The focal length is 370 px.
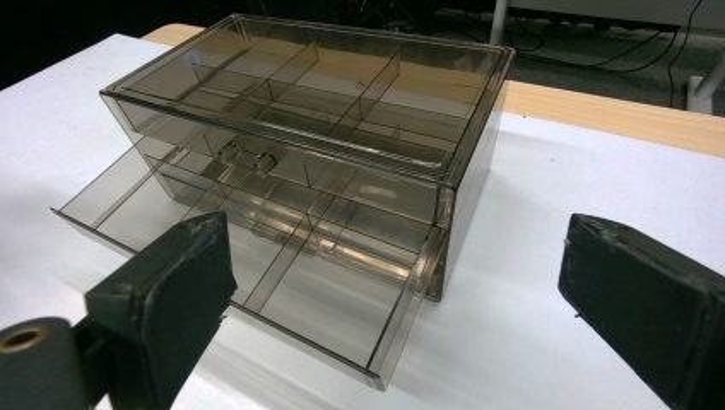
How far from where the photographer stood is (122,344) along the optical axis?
0.06 meters

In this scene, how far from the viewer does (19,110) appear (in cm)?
43.2

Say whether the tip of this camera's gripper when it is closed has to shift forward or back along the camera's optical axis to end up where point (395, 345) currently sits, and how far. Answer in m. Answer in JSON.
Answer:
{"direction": "forward", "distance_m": 0.055}

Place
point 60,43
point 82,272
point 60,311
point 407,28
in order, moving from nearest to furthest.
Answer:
point 60,311 < point 82,272 < point 60,43 < point 407,28

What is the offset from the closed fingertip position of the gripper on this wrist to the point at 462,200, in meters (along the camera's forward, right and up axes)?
(0.073, 0.041, 0.008)

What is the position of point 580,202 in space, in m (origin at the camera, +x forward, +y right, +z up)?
(0.273, 0.161, 0.001)

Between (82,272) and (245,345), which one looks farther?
(82,272)

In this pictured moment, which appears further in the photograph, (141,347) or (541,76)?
(541,76)

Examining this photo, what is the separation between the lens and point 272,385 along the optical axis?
207 mm

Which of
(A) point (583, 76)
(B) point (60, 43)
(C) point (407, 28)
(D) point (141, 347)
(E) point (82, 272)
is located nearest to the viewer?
(D) point (141, 347)

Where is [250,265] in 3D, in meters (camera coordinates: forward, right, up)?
(0.261, -0.078, -0.043)

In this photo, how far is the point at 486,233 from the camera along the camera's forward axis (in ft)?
0.86

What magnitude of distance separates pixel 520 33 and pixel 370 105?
5.991ft

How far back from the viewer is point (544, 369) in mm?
200

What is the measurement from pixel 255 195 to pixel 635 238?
209mm

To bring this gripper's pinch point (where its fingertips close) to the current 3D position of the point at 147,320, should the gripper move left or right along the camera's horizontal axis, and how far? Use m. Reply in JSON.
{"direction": "left", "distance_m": 0.042}

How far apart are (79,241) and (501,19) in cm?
154.1

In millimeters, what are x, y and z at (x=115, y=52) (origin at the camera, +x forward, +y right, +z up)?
(521, -348, 215)

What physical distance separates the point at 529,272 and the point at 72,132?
0.46m

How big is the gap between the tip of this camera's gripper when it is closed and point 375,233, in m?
0.10

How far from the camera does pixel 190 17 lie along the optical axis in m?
1.11

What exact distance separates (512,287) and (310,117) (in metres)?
0.17

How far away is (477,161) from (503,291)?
8.8cm

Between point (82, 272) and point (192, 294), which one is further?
point (82, 272)

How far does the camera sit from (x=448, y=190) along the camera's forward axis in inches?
6.18

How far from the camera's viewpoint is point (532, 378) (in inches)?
7.78

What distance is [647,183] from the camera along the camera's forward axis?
0.28 metres
